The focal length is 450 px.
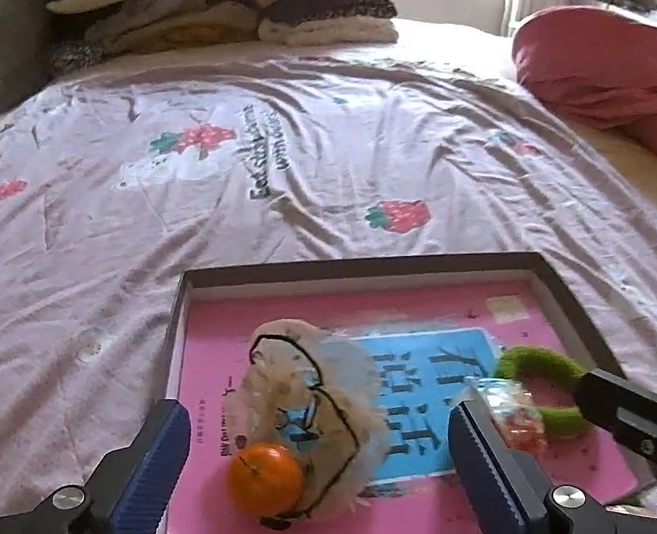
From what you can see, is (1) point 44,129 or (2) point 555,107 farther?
(2) point 555,107

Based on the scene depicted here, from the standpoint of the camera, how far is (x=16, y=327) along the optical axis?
305mm

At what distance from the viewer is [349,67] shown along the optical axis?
78.8 centimetres

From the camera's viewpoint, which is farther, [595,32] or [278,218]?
[595,32]

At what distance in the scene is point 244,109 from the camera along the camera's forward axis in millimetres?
643

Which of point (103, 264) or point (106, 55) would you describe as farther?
point (106, 55)

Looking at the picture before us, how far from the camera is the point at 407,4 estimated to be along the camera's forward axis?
2.461 m

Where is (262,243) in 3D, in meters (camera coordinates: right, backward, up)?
(-0.061, -0.411, 0.022)

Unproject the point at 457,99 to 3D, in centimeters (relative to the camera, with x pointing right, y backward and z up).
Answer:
(21.8, -69.7, 28.5)

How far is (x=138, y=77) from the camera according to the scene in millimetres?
780

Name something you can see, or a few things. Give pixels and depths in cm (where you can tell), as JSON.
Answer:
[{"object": "bedsheet", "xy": [331, 170], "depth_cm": 51.4}, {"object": "shallow box", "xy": [368, 268], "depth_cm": 35.5}, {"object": "fluffy hair tie", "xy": [313, 416]}]

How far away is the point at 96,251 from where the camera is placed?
15.08 inches

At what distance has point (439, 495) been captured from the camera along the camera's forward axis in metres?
0.225

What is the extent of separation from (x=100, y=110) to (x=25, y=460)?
60.7cm

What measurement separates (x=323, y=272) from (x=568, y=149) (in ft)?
1.533

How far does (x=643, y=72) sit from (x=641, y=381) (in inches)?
26.69

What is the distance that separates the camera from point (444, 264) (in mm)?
362

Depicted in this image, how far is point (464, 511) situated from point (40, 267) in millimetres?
406
